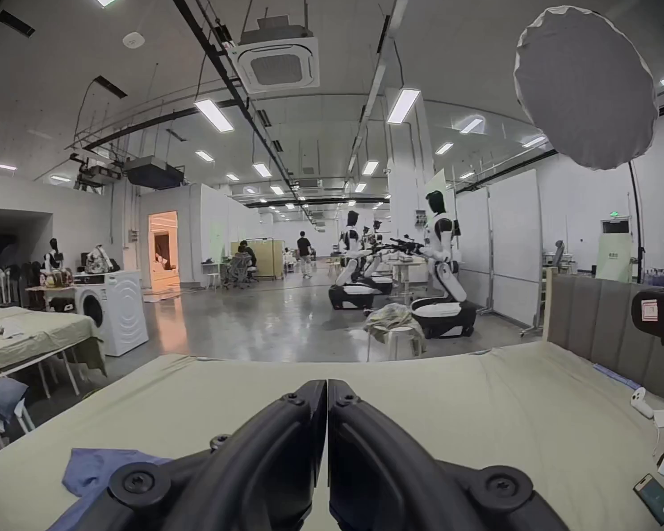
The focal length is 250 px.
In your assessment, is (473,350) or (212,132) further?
(212,132)

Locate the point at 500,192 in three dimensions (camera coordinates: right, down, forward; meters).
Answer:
(2.228, -0.978, 2.812)

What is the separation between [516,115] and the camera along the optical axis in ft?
18.964

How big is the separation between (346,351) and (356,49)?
19.146 feet

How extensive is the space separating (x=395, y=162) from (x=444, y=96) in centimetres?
268.1

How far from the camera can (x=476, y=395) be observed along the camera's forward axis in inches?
26.91

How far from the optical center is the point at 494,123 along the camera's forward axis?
644.9cm

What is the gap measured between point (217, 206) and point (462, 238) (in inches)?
276.88

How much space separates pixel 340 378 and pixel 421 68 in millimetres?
6702

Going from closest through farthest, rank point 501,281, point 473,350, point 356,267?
point 473,350 < point 501,281 < point 356,267

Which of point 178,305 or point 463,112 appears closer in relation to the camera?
point 178,305

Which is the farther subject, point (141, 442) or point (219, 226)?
point (219, 226)

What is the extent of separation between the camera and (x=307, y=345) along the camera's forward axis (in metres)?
2.590

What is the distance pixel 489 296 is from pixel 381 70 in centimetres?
432.4

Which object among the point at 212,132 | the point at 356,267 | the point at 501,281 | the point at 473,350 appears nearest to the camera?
the point at 473,350

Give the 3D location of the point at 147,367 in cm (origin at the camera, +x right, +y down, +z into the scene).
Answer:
(-83.5, 45.9, 88.9)

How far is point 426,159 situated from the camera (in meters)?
5.976

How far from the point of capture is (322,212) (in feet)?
27.302

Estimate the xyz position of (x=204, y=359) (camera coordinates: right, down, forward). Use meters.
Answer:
(-0.601, 0.443, 1.050)

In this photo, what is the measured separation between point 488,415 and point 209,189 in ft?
26.972

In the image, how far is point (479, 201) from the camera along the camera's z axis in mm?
3349

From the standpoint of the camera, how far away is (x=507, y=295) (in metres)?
2.820

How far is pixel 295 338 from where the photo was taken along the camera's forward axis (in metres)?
2.865
